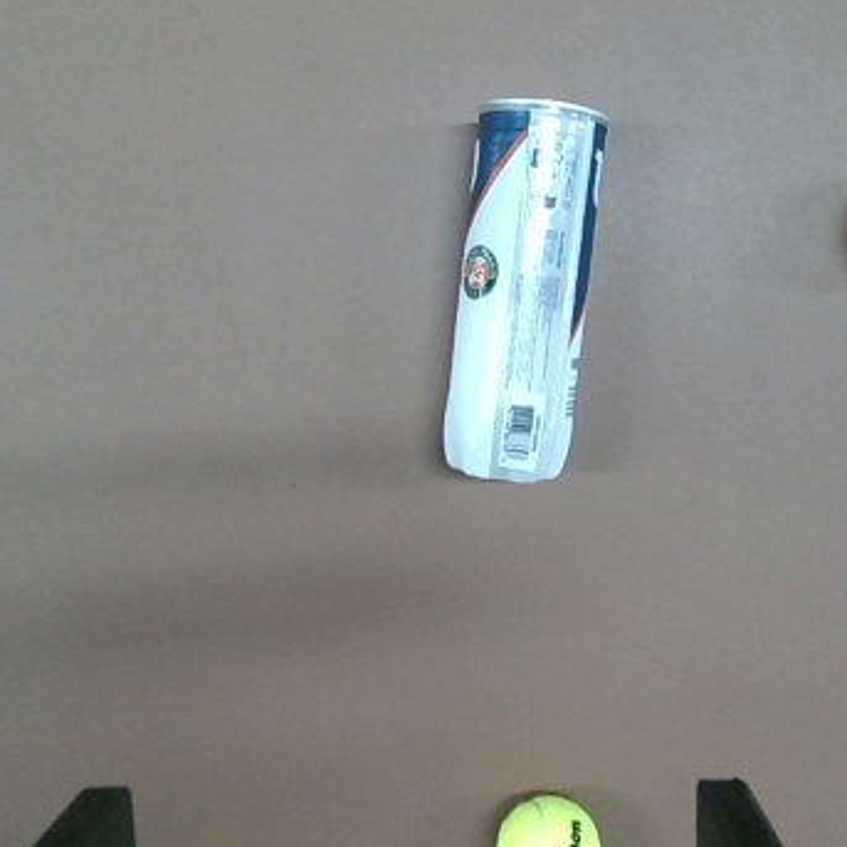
Prompt: Gripper-to-can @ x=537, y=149 alignment offset, please.
Options: right 44 mm, down 177 mm | left 44 mm, down 177 mm | left 44 mm, up 177 mm | right 44 mm, up 177 mm
Response: right 44 mm, up 177 mm

Prompt: How far away from the viewer does the can sit?
Options: 1407 mm | 2352 mm | 842 mm | 504 mm
Response: 504 mm

